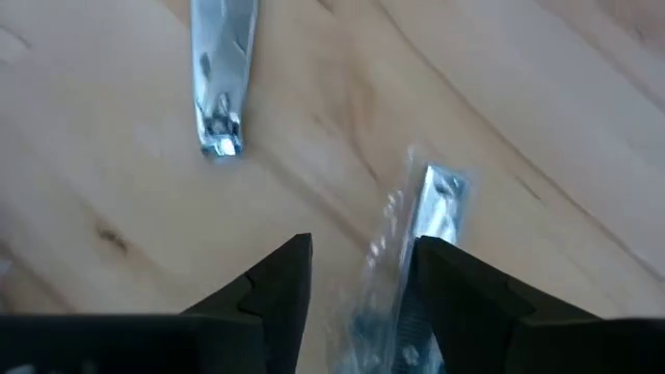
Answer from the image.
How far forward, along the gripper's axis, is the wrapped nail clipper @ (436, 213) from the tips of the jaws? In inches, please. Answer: 0.6 inches
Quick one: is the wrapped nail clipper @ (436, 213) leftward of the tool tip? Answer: no
